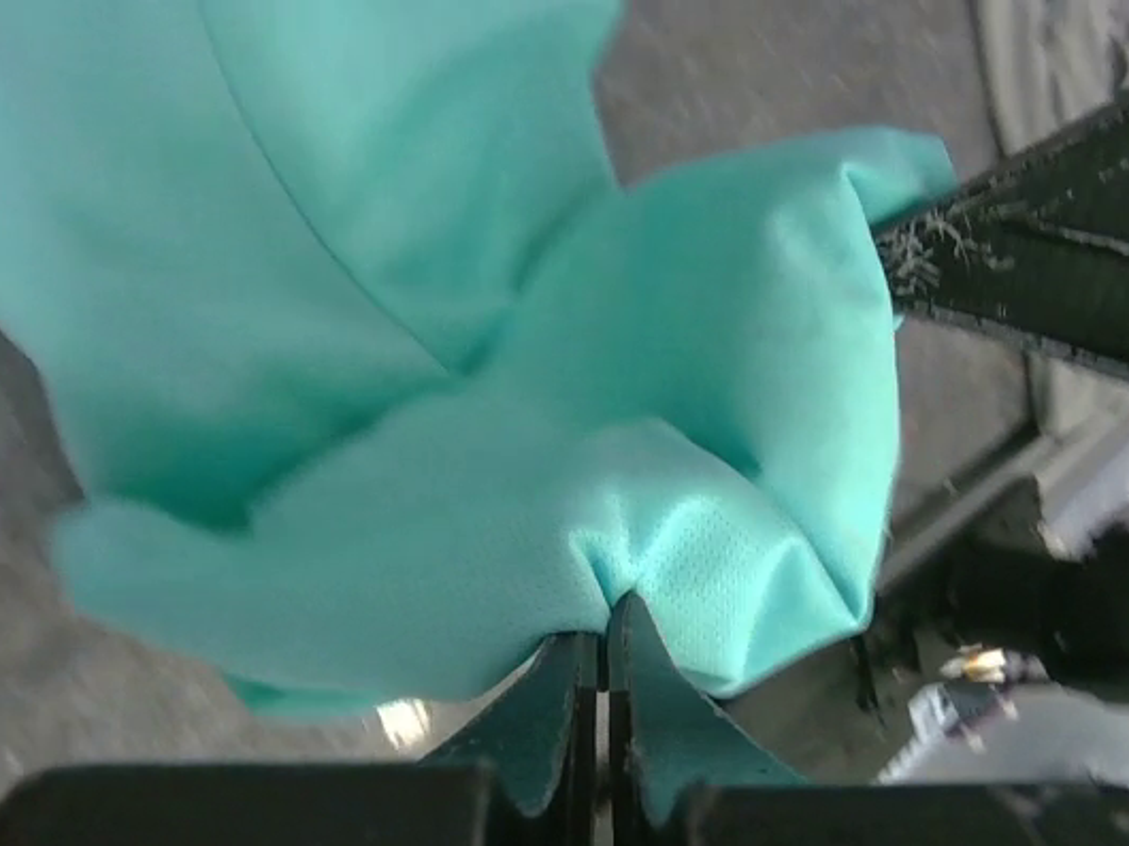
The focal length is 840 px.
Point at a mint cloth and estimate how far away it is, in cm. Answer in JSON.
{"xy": [405, 393], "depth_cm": 22.7}
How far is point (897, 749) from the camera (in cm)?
48.5
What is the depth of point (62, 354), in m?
0.191
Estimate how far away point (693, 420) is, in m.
0.172
